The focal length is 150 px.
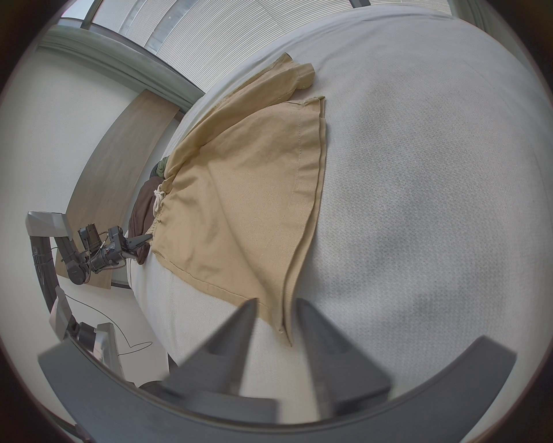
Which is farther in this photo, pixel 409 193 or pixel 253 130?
pixel 253 130

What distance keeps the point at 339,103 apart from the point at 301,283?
0.564 ft

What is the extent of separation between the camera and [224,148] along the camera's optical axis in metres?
0.195

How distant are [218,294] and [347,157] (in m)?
0.174

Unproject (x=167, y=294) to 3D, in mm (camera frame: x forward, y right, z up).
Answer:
(215, -195, -131)

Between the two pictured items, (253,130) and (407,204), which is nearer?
(407,204)

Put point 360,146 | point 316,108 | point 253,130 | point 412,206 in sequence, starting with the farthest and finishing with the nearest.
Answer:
point 253,130, point 316,108, point 360,146, point 412,206

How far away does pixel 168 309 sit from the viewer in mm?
200

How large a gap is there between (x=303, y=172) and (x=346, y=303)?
0.104 metres

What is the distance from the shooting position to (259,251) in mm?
103

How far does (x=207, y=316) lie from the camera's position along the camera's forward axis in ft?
0.459

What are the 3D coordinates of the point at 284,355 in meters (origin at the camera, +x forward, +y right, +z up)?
(0.085, 0.007, -0.097)

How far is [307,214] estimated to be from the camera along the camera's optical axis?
4.25 inches

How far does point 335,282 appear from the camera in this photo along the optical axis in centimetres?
8.6

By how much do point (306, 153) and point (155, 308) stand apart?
39.9 centimetres

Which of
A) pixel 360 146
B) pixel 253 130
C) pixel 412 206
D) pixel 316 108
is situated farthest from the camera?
pixel 253 130

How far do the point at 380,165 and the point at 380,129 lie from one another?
3.5 cm

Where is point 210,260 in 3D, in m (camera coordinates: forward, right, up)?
(0.164, -0.075, -0.045)

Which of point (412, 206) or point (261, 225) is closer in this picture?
point (412, 206)

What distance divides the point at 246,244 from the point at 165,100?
1617 mm

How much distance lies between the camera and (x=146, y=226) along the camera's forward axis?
40.9 centimetres

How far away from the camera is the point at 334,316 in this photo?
0.258 feet

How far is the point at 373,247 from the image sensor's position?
79 millimetres
